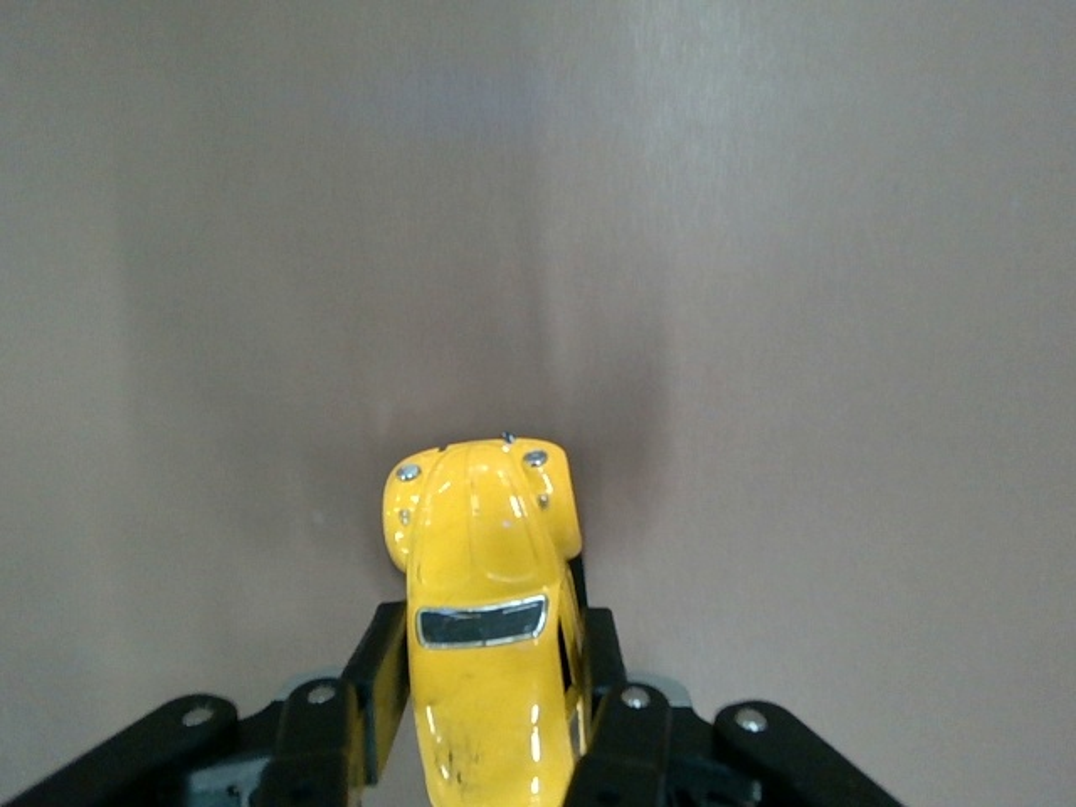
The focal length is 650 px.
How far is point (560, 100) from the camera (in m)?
0.17
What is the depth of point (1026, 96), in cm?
16.4
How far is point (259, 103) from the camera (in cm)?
16.8
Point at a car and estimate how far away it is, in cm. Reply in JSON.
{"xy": [483, 631], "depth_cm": 13.8}
